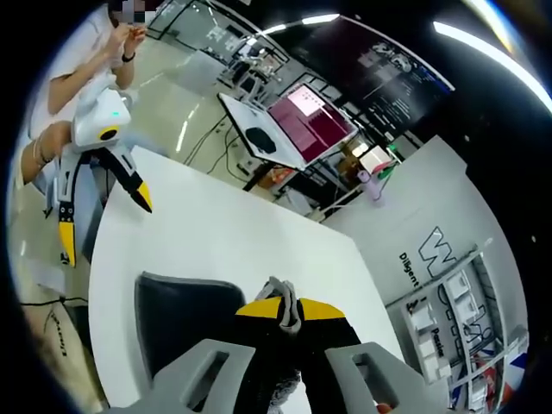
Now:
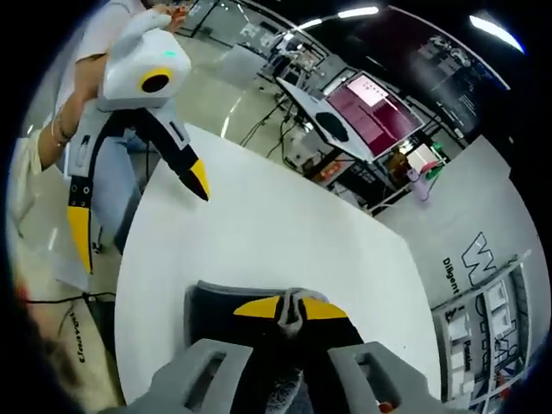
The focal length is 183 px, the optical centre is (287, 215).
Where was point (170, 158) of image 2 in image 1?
[122, 181]
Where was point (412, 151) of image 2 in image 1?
[367, 152]
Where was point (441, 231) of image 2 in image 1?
[395, 228]
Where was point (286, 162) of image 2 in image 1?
[237, 170]
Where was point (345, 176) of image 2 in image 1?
[296, 180]
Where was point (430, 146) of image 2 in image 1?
[386, 147]
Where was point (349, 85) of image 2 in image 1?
[290, 96]
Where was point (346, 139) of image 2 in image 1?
[273, 150]
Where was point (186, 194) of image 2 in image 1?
[135, 208]
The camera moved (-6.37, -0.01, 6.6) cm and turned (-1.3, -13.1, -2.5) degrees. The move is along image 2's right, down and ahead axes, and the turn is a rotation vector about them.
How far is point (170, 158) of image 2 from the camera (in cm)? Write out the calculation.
In image 1: (122, 181)
Lens distortion: too large to triangulate
Depth: about 16.4 cm
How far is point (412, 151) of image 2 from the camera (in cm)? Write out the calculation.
In image 1: (367, 152)
Lens distortion: too large to triangulate
Depth: about 282.9 cm
